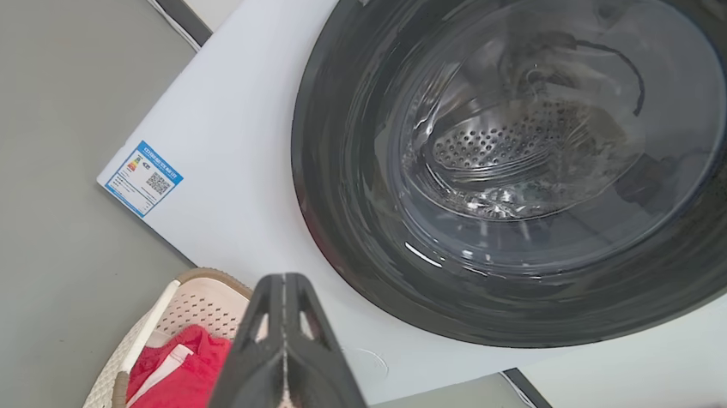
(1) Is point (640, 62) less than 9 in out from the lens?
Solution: No
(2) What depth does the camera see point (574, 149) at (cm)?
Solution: 47.7
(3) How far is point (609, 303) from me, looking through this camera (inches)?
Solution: 19.5
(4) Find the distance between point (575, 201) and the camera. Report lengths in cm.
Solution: 50.3
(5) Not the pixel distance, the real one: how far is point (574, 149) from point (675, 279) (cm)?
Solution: 16.3
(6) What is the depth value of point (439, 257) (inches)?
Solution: 20.3
